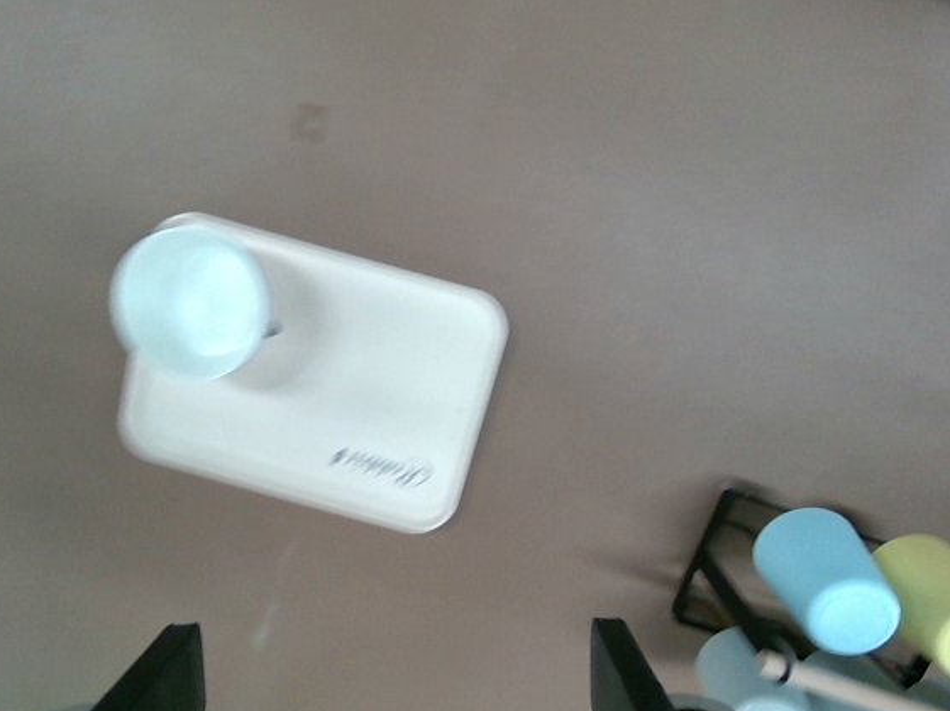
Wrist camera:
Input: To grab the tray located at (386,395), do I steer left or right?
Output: Left
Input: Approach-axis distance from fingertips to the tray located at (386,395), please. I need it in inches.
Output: 16.2 inches
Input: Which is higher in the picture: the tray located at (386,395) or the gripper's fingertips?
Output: The tray located at (386,395)
